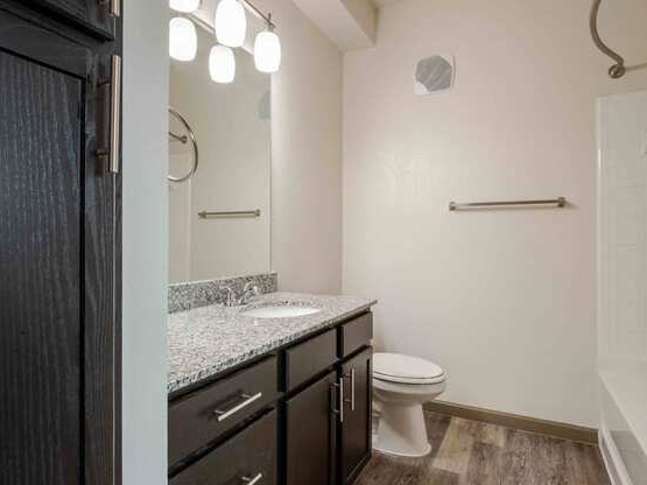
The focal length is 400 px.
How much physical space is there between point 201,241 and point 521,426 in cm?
205

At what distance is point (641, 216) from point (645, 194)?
111mm

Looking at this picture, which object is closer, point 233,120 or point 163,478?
point 163,478

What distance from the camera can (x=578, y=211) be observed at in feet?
7.21

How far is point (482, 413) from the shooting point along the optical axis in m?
2.41

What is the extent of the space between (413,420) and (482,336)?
70 cm

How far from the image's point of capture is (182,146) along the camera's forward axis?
1627 millimetres

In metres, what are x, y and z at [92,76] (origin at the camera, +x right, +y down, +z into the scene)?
(-0.32, -0.23, 0.55)

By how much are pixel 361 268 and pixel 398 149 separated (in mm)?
834

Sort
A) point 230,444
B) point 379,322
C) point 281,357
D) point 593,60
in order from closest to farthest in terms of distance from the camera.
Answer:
point 230,444 < point 281,357 < point 593,60 < point 379,322

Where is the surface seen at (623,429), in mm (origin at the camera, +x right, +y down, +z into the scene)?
(1217, 761, 1653)

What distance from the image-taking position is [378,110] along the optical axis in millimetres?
2727

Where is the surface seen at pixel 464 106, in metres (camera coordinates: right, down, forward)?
(0.86, -0.83, 2.47)

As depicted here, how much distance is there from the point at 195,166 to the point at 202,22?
1.95 feet

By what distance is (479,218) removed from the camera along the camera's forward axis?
7.96 feet

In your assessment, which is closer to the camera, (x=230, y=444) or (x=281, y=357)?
(x=230, y=444)

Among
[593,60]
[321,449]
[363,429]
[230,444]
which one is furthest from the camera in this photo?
[593,60]

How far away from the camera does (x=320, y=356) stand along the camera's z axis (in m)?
1.41

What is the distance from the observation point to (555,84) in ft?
7.38

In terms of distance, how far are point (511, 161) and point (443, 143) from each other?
16.1 inches

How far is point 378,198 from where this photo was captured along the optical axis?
2.73 m

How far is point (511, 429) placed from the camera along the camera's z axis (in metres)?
2.32

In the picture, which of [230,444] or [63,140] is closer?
[63,140]
